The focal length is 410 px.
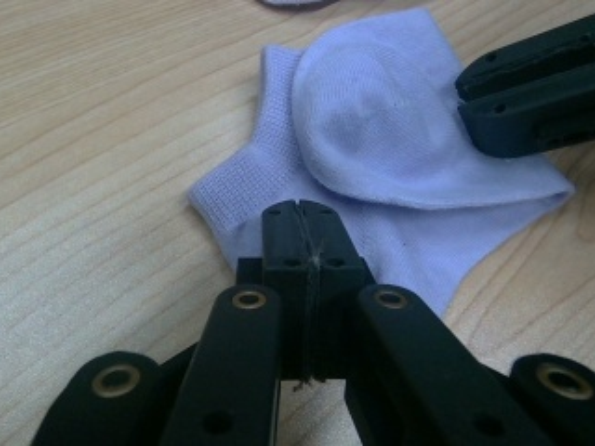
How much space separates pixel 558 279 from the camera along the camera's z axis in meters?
0.130

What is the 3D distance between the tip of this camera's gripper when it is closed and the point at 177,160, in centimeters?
4.5

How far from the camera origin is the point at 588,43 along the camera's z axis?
115 mm

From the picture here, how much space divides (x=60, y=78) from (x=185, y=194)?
0.060 m

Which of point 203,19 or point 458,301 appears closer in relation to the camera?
point 458,301

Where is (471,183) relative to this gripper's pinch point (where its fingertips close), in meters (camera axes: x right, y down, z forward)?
(0.051, -0.019, 0.007)

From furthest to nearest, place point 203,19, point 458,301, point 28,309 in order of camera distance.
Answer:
point 203,19
point 458,301
point 28,309

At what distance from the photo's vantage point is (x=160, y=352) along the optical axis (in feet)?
0.318

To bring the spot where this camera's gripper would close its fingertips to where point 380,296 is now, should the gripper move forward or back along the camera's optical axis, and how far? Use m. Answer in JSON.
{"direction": "back", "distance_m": 0.043}

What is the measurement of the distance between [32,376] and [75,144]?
0.218ft

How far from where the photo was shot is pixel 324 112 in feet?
0.357

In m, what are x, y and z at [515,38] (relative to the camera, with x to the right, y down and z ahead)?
(0.091, -0.078, 0.178)

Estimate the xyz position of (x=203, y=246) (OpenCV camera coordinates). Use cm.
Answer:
(-2.6, 0.6, 10.9)

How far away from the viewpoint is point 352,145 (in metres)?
0.109

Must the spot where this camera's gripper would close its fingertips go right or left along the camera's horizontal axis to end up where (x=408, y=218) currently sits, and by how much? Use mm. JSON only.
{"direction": "right", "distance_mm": 30}

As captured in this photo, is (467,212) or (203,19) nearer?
(467,212)

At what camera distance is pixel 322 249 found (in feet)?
0.260

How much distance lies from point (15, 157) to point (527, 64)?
5.98 inches

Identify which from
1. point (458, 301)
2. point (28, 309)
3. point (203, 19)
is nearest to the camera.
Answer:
point (28, 309)

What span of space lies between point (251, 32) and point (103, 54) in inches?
2.15

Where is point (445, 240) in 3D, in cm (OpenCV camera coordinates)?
(4.1, 0.5, 11.7)

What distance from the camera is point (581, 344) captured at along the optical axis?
12.2cm

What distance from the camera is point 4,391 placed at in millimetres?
86

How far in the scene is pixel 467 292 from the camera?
0.399 ft

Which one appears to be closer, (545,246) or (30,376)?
(30,376)

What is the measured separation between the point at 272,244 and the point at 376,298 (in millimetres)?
22

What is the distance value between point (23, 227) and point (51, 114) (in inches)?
1.54
